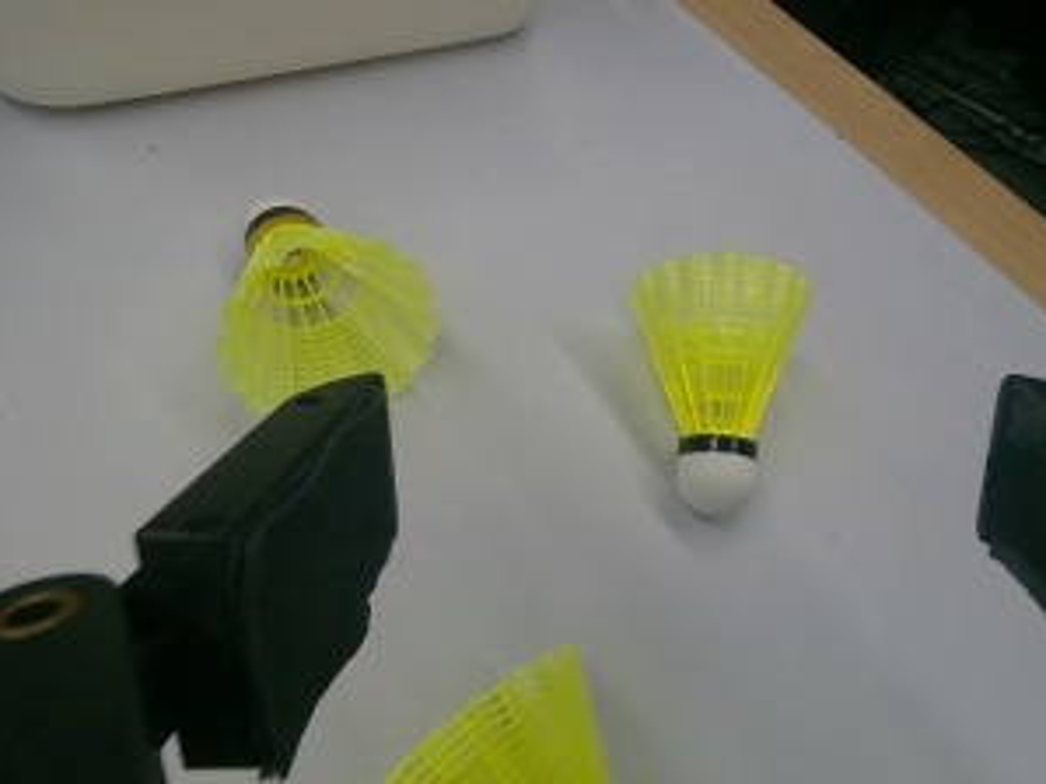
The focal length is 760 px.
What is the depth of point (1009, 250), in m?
0.402
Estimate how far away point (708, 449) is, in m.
0.239
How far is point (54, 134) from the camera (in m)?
0.285
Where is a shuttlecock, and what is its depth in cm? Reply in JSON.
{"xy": [330, 320], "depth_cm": 25.8}
